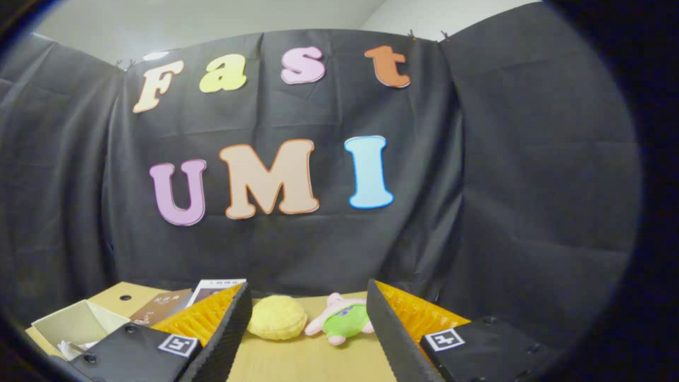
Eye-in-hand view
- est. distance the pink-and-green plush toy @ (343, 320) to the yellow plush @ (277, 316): 16.4 cm
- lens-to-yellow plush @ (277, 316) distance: 48.2 cm
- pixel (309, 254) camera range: 87.5 cm
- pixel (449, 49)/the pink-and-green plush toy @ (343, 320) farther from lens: pixel (449, 49)
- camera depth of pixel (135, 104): 76.2 cm
